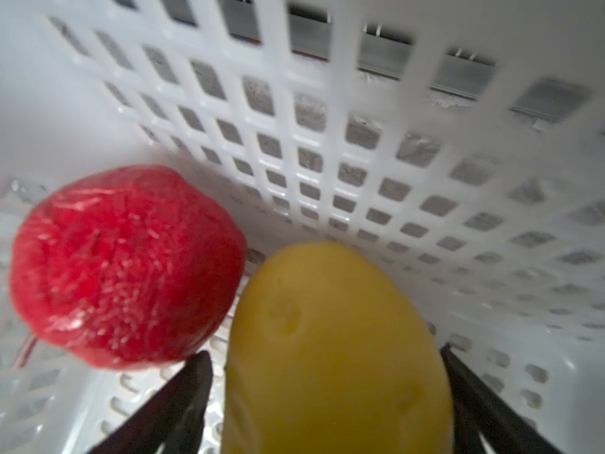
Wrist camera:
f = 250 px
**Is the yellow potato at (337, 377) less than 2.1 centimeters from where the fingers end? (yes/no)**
No.

